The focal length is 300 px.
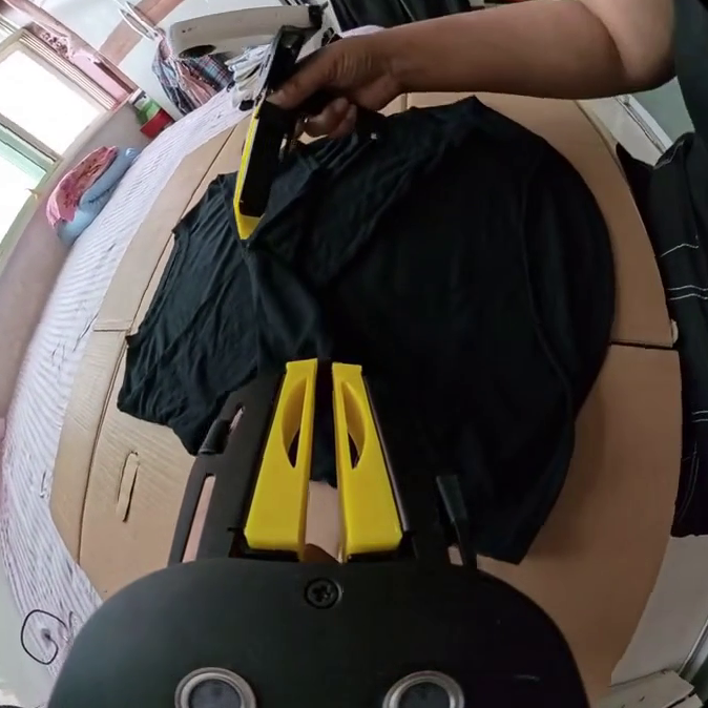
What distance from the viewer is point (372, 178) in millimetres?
329

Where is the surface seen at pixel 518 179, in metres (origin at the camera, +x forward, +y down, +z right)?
(0.260, -0.184, 0.180)

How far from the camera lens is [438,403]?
0.22 m

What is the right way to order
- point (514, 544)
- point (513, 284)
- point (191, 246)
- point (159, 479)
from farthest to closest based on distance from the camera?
point (191, 246)
point (159, 479)
point (513, 284)
point (514, 544)

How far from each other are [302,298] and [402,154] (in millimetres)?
230

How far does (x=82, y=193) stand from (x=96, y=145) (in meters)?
0.91

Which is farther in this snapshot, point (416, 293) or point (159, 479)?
point (159, 479)

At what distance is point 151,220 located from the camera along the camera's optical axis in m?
0.66

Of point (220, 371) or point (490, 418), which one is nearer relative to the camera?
point (490, 418)

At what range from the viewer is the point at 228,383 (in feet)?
0.99

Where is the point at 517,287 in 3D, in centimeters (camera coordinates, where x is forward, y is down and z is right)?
(23.2, -5.7, 14.1)

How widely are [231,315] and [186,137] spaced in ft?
4.24

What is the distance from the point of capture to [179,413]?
31.5cm

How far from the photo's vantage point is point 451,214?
0.912 ft

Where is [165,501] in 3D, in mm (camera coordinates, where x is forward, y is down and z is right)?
(296, 189, -235)

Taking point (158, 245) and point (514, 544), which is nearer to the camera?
point (514, 544)

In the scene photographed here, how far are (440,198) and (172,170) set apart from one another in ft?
3.53

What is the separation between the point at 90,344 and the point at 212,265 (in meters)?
0.49

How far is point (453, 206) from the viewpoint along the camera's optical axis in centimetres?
28.0

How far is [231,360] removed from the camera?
318 millimetres

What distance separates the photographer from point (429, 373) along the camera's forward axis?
9.03 inches

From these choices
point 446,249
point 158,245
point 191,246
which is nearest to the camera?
point 446,249

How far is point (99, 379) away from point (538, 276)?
2.475 feet
